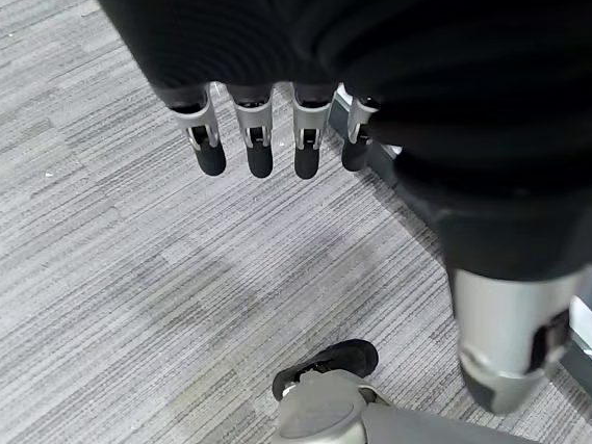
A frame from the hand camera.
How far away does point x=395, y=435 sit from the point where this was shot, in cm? 21.1
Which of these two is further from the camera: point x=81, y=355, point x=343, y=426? point x=81, y=355
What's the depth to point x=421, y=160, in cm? 5.3
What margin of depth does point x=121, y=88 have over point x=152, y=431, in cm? 25.9
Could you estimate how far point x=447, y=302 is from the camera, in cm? 61.2
